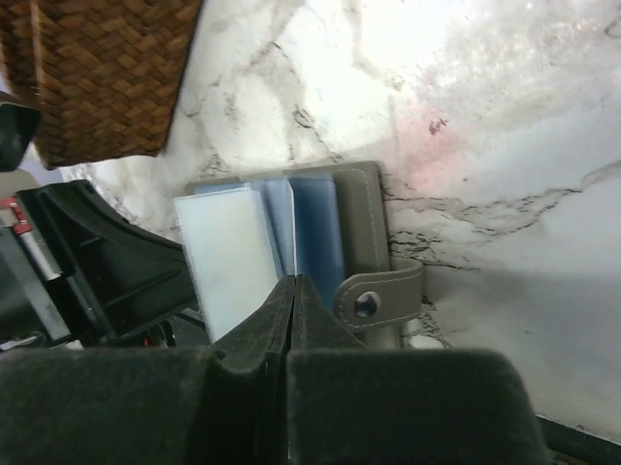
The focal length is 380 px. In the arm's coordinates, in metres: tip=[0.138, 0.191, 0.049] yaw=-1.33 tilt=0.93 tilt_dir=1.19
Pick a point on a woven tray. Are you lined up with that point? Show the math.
Woven tray: at (111, 57)
Spot straight below the gripper: (321, 274)
Error right in the image ~ -0.140 m
Error up in the image ~ 0.088 m
Image right, in the arm's axes = (cos(yaw), sin(yaw)) = (cos(-1.33), sin(-1.33)) = (0.238, -0.971)
Image up, in the arm's axes = (-sin(yaw), cos(yaw)) = (0.971, 0.238)
Move = error right * image right + error up * image up = -0.140 * (0.238, -0.971) + 0.088 * (0.971, 0.238) = (0.052, 0.157) m
Target = tip + move = (0.138, 0.191) + (0.052, 0.157) = (0.190, 0.348) m
Length of the move = sqrt(0.052**2 + 0.157**2) = 0.165 m
Lined up (within 0.02 m)? 0.165 >= 0.02, so no
